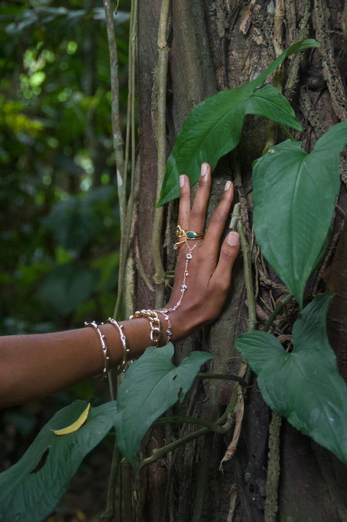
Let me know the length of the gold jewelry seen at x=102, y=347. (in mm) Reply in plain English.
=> Lengthwise, the gold jewelry seen at x=102, y=347 comes in at around 60 millimeters.
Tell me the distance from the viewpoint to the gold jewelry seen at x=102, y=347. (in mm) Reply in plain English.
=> The depth of the gold jewelry seen at x=102, y=347 is 757 millimeters.
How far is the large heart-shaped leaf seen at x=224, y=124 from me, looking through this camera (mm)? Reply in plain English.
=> The scene depth at the large heart-shaped leaf seen at x=224, y=124 is 770 millimeters.
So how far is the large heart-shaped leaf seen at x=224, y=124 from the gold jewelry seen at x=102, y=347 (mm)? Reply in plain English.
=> The distance separating the large heart-shaped leaf seen at x=224, y=124 and the gold jewelry seen at x=102, y=347 is roughly 271 millimeters.
